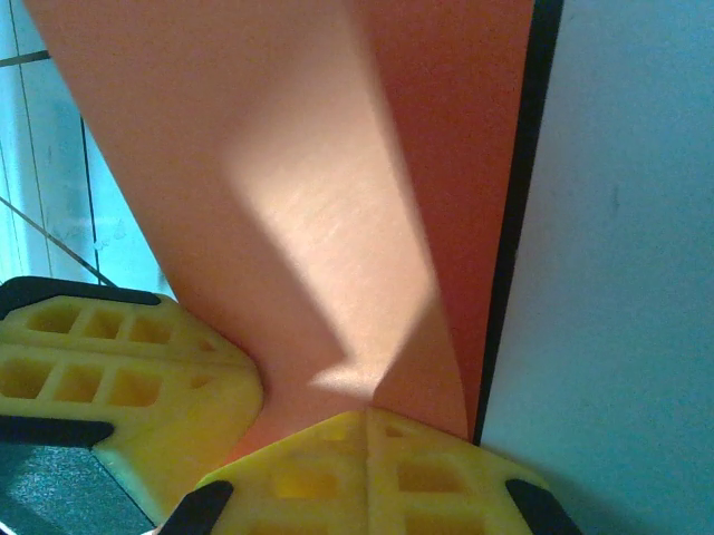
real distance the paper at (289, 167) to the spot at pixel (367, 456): 2 inches
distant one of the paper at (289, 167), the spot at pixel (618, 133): the paper at (289, 167)
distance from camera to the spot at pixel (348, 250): 3 inches
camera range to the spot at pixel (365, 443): 3 inches
